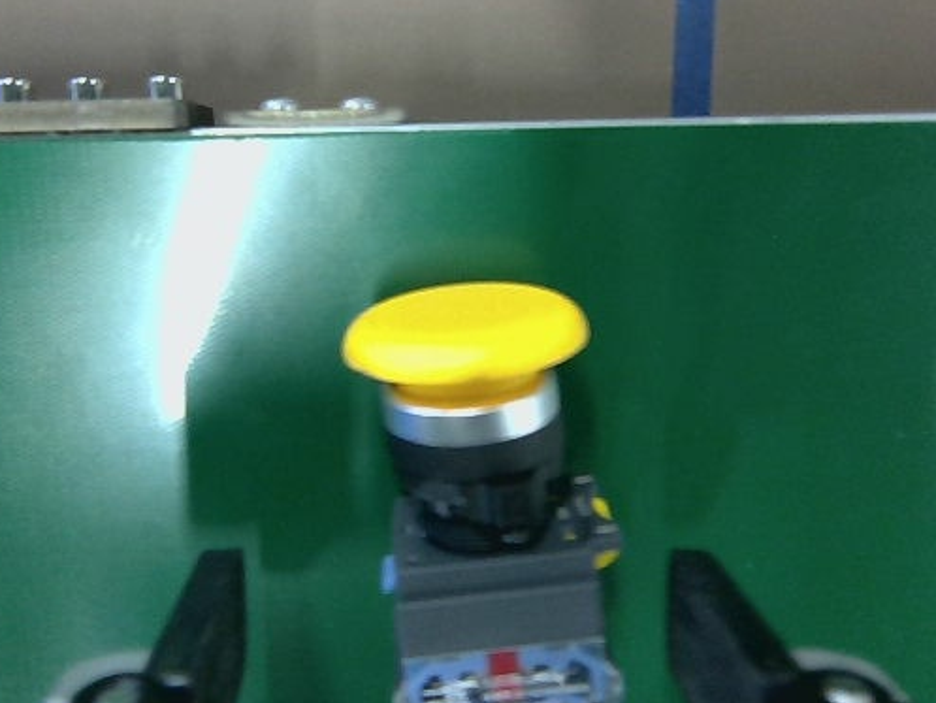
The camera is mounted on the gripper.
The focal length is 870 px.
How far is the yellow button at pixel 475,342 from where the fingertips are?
47 millimetres
